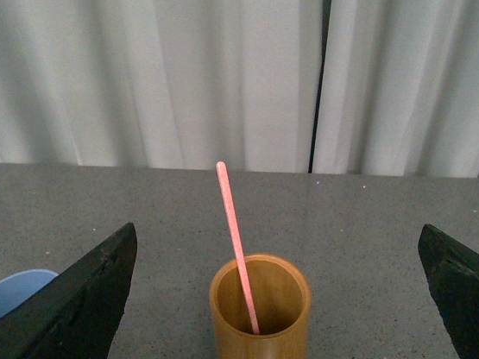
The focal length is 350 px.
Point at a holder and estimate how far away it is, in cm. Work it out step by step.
Pixel: (223, 331)
Endpoints: (211, 306), (310, 306)
Size in pixels = 310 − 211 = 99 px
Actual size ≈ 7.6 cm
Distance = focal length × actual size / size in pixels = 350 × 7.6 / 99 = 26.9 cm
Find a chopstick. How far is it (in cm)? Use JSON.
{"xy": [236, 247], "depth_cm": 29.4}
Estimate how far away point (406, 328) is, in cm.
37.9
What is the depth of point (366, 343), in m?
0.365
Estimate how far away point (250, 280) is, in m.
0.314
